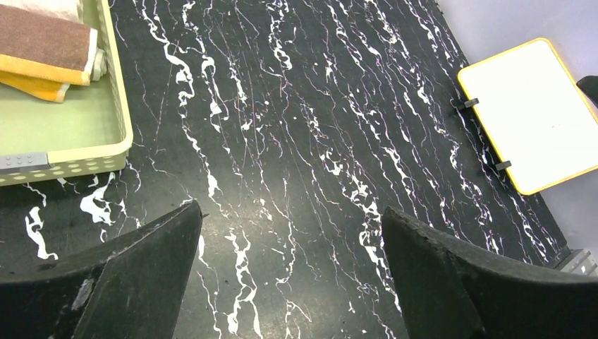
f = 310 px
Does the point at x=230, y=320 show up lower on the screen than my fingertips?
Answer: yes
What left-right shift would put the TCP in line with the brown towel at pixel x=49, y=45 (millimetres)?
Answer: left: 239
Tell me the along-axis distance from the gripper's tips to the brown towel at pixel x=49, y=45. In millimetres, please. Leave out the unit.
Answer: 201
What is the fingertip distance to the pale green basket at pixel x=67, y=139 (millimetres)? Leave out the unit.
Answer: 305
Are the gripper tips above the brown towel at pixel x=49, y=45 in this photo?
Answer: no
